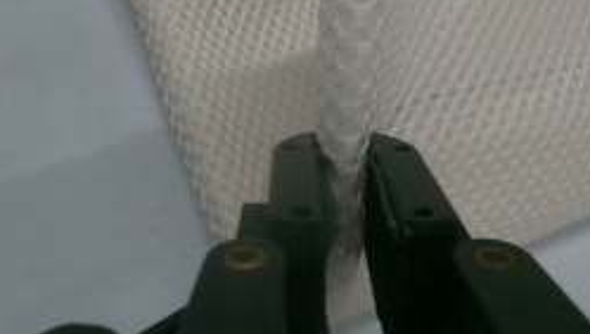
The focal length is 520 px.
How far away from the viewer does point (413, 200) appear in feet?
0.268

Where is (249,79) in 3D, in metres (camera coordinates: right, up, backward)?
(-0.014, 0.026, -0.153)

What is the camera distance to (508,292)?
64mm

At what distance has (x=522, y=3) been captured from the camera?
19.0cm

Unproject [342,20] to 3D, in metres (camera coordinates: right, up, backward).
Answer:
(0.008, 0.025, -0.087)

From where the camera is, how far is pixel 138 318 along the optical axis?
12.8 cm

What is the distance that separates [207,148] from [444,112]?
3.08 inches

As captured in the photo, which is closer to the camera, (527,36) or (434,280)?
(434,280)

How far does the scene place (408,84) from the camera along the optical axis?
6.47 inches

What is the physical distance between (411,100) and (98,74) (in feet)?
0.313

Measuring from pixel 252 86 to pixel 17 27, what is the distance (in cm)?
6.9

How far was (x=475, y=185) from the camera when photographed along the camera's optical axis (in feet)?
0.542

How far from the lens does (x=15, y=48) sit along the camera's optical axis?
0.466ft

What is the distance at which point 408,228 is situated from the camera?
0.075 metres

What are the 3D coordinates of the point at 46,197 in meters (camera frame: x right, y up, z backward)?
(-0.064, -0.008, -0.131)

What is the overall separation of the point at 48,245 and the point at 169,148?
3.9 centimetres

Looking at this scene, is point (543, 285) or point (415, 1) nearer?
point (543, 285)

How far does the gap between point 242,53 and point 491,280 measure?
0.111m

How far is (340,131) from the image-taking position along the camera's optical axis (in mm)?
95

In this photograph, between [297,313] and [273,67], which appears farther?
[273,67]

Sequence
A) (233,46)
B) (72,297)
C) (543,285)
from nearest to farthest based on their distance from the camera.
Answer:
1. (543,285)
2. (72,297)
3. (233,46)

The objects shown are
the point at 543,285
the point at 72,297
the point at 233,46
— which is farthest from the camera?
the point at 233,46

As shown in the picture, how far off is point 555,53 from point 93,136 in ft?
0.535
